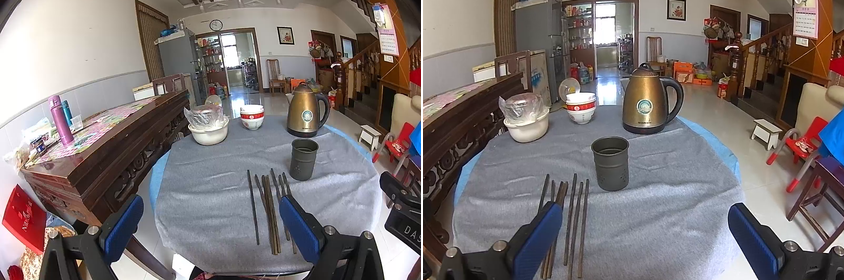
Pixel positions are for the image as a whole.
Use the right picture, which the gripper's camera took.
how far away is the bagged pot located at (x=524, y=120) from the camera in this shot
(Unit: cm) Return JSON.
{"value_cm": 58.3}

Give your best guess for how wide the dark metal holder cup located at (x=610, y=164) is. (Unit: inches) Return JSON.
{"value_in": 2.8}

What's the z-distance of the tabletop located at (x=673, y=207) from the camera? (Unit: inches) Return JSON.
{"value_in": 15.7}

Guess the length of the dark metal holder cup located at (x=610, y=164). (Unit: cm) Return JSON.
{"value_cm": 12.5}

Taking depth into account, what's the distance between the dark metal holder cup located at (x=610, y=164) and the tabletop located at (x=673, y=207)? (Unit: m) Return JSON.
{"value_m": 0.157}

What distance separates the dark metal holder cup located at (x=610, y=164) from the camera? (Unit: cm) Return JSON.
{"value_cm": 40.5}

